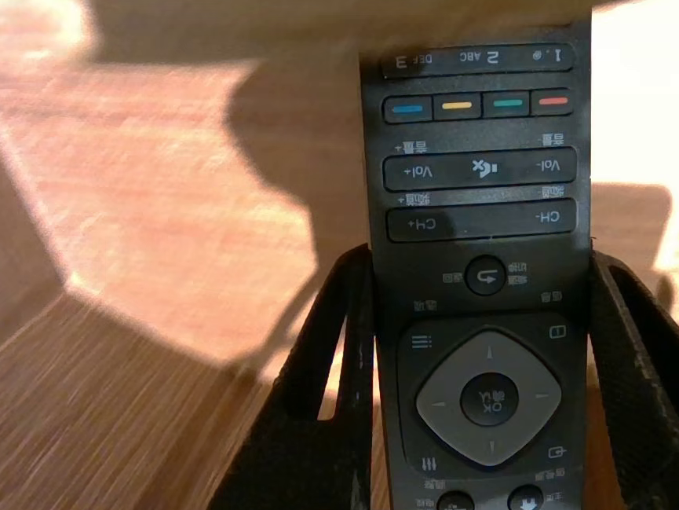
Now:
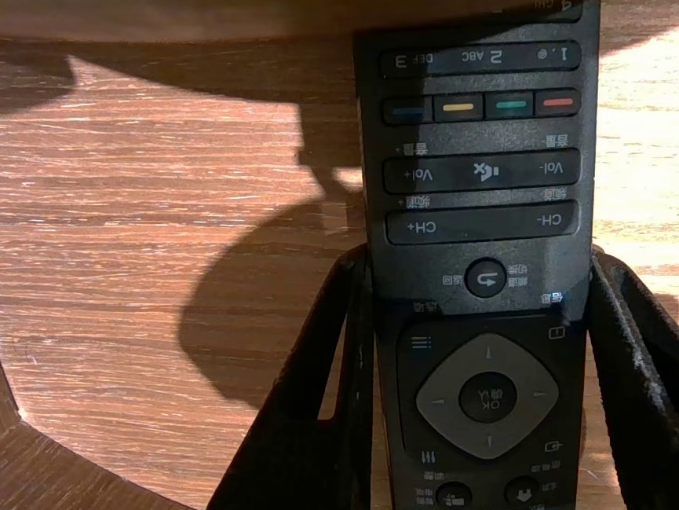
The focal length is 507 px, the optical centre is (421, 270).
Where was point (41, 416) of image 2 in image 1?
[89, 281]
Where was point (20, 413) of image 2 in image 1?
[71, 279]
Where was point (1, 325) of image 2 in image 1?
[48, 205]
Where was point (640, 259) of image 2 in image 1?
hidden
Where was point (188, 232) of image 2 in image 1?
[202, 128]
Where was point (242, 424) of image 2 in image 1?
[258, 295]
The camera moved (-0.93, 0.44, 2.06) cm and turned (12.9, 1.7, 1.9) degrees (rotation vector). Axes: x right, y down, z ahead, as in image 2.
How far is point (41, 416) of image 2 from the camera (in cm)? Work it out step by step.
Same point in image 1: (89, 281)
Lens distortion: small
Without the rotation = (89, 281) rotated by (-12.9, -1.7, -1.9) degrees = (58, 411)
Disparity in x = 58 − 41 = 17 px
Pixels from centre = 58 − 421 = -363 px
Depth = (focal length × move right − pixels from centre × move ahead) ÷ disparity = (507 × (-0.93) − (-363) × 2.06) ÷ 17 = (-471.51 − (-747.78)) ÷ 17 = 276.27 ÷ 17 = 16.3 cm
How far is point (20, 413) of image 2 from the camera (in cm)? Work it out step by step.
Same point in image 1: (71, 279)
Lens distortion: small
Without the rotation = (71, 279) rotated by (-12.9, -1.7, -1.9) degrees = (39, 410)
Disparity in x = 39 − 20 = 19 px
Pixels from centre = 39 − 421 = -382 px
Depth = (focal length × move right − pixels from centre × move ahead) ÷ disparity = (507 × (-0.93) − (-382) × 2.06) ÷ 19 = (-471.51 − (-786.92)) ÷ 19 = 315.41 ÷ 19 = 16.6 cm
